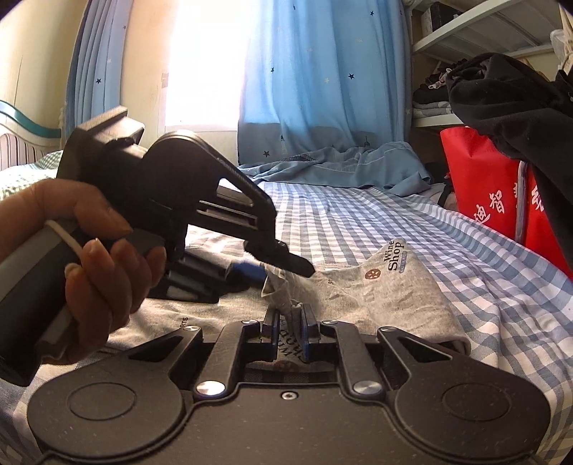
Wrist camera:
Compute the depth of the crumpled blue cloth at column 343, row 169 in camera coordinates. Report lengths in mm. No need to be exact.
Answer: 1199 mm
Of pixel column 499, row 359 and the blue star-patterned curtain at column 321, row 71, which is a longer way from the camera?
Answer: the blue star-patterned curtain at column 321, row 71
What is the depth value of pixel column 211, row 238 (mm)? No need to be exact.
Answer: 401 mm
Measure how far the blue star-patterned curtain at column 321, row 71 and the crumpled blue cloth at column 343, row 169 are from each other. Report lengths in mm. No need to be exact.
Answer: 618 mm
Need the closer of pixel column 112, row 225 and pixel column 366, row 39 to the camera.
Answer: pixel column 112, row 225
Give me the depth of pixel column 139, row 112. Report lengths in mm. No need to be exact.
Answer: 1307 mm
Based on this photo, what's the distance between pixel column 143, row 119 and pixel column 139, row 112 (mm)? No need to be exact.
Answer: 58 mm
